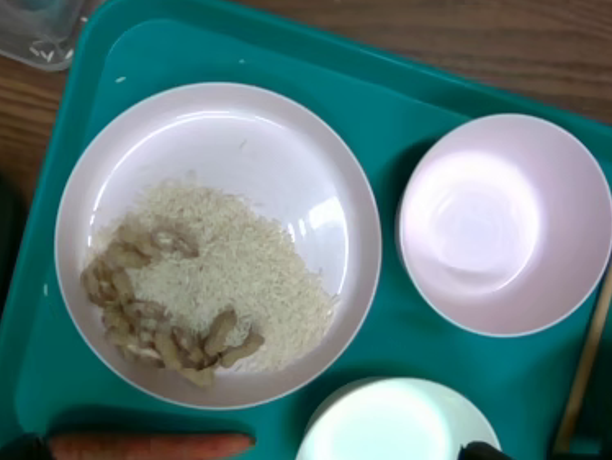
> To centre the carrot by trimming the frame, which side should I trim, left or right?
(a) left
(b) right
b
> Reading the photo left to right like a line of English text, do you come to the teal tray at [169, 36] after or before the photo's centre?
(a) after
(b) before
b
